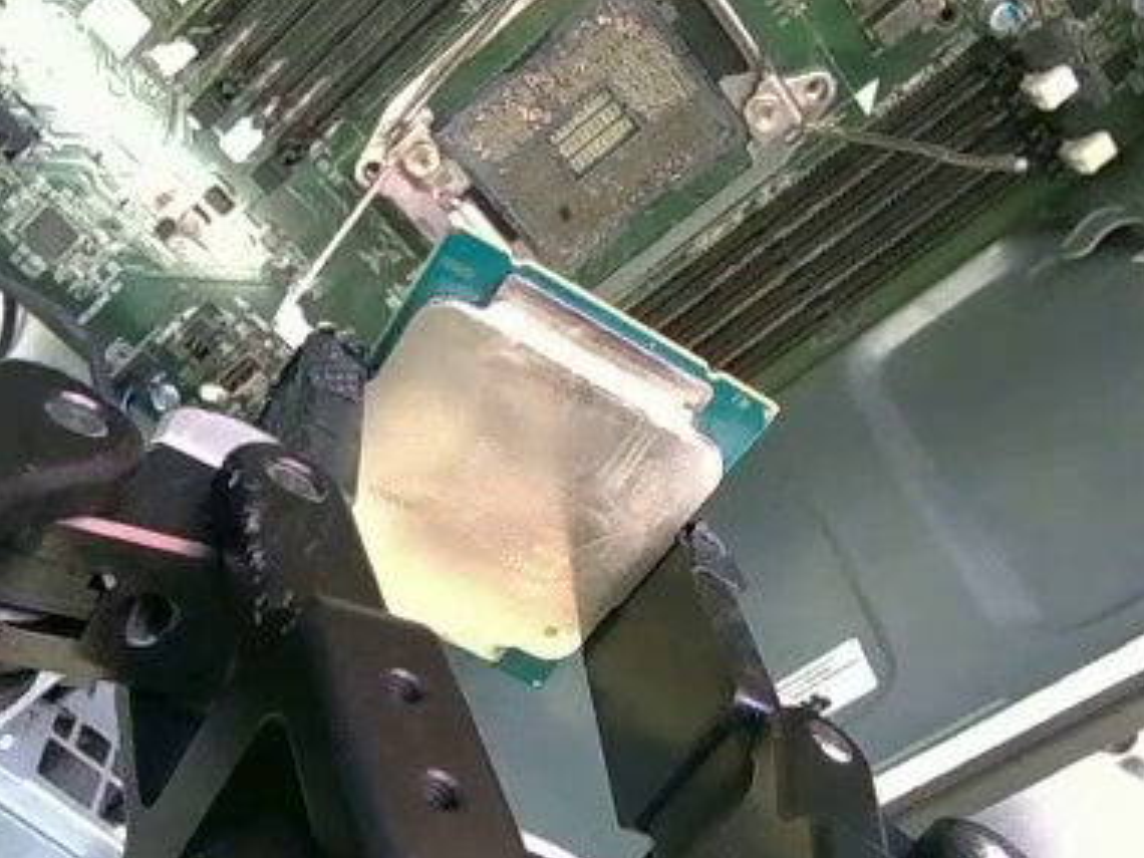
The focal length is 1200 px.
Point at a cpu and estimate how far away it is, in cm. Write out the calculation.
Pixel: (534, 468)
Endpoints: (368, 379), (664, 553)
Size in the image = sqrt((664 - 368)^2 + (553 - 379)^2) = 343 px
Actual size: about 4.3 cm
Distance = focal length * actual size / size in the image = 1200 * 4.3 / 343 = 15.0 cm
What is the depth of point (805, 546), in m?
0.286
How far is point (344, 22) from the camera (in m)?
0.277
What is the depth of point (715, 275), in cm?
31.1
